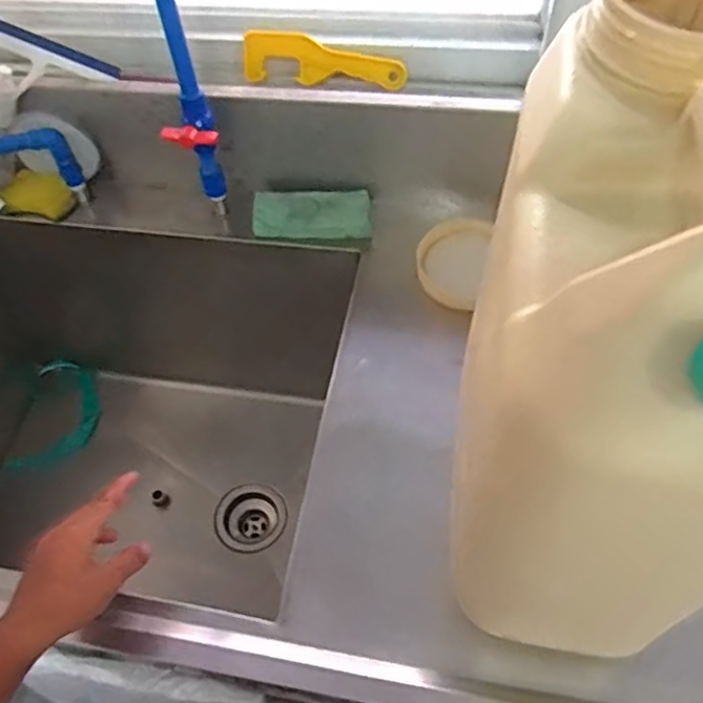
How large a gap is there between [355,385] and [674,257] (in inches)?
19.34

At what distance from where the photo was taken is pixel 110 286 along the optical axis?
116.3cm

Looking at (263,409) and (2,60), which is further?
(263,409)

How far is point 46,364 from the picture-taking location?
118.4 cm

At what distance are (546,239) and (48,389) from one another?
105.5cm

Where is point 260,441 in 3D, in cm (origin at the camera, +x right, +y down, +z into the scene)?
(-16.1, 15.9, 117.3)

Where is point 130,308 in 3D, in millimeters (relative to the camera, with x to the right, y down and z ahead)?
(-396, -77, 1192)

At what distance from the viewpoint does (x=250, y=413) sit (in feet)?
3.825

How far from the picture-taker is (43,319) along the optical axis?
1.153 m

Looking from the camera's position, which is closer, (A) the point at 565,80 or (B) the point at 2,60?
(A) the point at 565,80

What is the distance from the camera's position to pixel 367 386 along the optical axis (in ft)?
2.439

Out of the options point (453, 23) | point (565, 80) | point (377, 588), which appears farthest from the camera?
point (453, 23)

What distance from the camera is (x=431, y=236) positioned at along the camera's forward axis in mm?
841

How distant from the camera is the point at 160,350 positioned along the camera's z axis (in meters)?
1.214

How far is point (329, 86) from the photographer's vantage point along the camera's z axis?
2.729ft

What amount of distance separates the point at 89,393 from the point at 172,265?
276 mm

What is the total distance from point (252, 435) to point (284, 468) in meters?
0.081

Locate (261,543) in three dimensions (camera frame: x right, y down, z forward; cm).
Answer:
(-14.6, 30.9, 106.5)

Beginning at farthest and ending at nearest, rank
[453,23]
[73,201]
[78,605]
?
[73,201] > [453,23] > [78,605]

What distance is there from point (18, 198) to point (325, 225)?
43.1cm

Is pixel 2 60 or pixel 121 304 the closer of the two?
pixel 2 60

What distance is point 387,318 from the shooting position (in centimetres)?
79.5

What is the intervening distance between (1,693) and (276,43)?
29.30 inches
